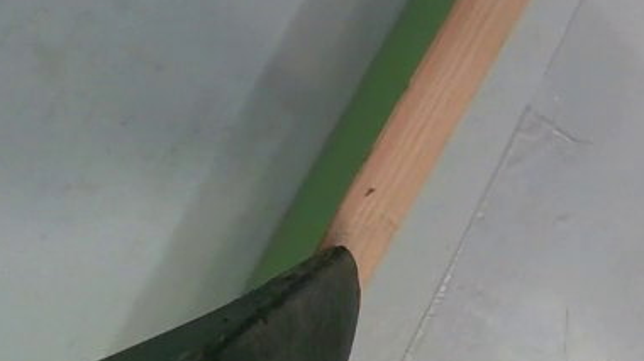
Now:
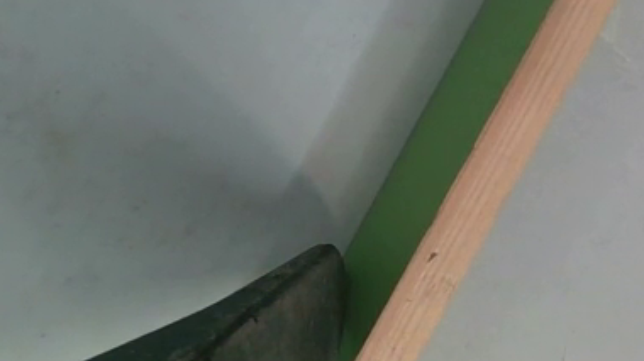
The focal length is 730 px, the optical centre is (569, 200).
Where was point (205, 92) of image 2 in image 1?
[182, 17]
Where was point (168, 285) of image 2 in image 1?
[157, 199]
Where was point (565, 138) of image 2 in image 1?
[549, 82]
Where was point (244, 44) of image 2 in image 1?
out of view
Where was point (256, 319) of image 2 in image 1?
on the gripper
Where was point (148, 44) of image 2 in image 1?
out of view
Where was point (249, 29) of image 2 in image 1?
out of view
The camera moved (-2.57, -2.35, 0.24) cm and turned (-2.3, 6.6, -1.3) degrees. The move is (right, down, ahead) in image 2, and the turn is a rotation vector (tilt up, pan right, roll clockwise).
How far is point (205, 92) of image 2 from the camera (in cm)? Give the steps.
In image 1: (182, 17)
Lens distortion: small
Corrected for the turn = (182, 17) rotated by (2.3, -6.6, 1.3) degrees = (66, -40)
Disparity in x = 66 - 205 = -139 px
Pixels from centre = 66 - 569 = -503 px
Depth = (focal length · move right - pixels from centre · move ahead) / disparity = (730 · (-2.57) - (-503) · 0.24) / (-139) = (-1876.1 - (-120.72)) / (-139) = -1755.38 / (-139) = 12.6 cm
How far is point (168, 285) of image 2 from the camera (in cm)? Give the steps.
In image 1: (157, 199)
Lens distortion: small
Corrected for the turn = (157, 199) rotated by (2.3, -6.6, 1.3) degrees = (38, 157)
Disparity in x = 38 - 168 = -130 px
Pixels from centre = 38 - 569 = -531 px
Depth = (focal length · move right - pixels from centre · move ahead) / disparity = (730 · (-2.57) - (-531) · 0.24) / (-130) = (-1876.1 - (-127.44)) / (-130) = -1748.66 / (-130) = 13.5 cm
